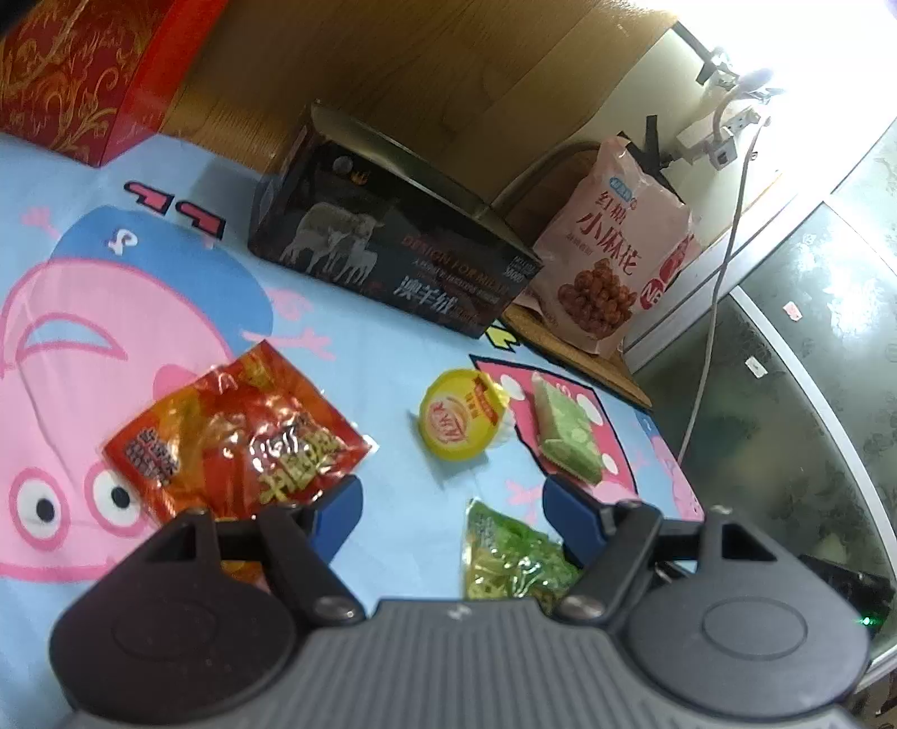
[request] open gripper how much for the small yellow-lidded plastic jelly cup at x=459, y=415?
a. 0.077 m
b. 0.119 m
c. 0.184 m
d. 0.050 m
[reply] d
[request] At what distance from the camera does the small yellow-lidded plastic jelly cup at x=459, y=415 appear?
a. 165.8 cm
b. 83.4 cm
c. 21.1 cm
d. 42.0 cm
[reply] c
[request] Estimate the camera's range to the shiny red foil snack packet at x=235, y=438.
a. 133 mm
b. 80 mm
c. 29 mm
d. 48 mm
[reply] a
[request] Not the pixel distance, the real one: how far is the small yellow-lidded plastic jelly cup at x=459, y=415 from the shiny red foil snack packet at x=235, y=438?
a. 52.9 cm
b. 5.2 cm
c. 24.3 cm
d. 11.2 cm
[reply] d
